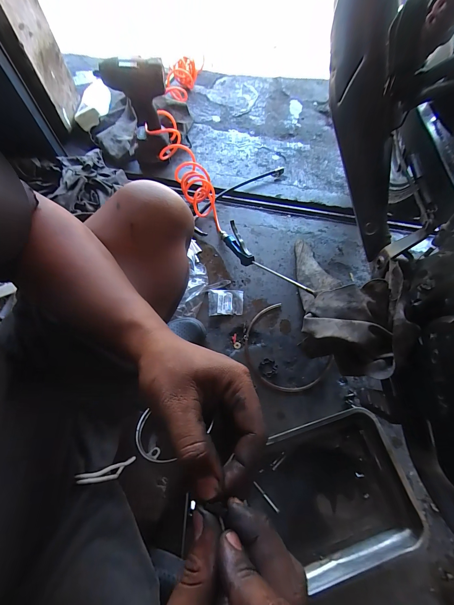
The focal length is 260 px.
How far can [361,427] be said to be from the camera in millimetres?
580

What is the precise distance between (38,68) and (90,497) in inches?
41.28

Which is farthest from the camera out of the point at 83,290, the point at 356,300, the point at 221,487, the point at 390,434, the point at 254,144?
the point at 254,144

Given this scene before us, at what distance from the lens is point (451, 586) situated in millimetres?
494

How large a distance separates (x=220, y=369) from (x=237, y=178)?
829 millimetres

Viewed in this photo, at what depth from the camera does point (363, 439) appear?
1.889 ft

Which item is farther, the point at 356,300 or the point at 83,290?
the point at 356,300

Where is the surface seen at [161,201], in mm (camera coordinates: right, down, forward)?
(-78, -120, 314)

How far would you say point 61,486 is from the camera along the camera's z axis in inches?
11.54

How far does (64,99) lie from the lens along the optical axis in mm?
843

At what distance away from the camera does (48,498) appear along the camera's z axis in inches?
11.01

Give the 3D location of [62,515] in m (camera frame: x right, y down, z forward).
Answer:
(-0.176, 0.227, 0.283)

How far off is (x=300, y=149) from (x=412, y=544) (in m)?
1.10

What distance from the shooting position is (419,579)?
493 mm

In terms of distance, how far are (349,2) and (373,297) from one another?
1.698 feet

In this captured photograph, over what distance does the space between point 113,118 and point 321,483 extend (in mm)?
1198

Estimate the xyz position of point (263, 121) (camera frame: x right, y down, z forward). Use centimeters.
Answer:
(14.0, -70.4, 102.7)

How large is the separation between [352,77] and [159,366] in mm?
606

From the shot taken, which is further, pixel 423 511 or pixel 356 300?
pixel 423 511

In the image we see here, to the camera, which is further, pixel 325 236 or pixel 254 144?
pixel 254 144

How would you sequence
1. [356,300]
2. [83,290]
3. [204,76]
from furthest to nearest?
1. [204,76]
2. [356,300]
3. [83,290]

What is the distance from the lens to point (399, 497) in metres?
0.53

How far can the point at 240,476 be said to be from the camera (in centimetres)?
16.4
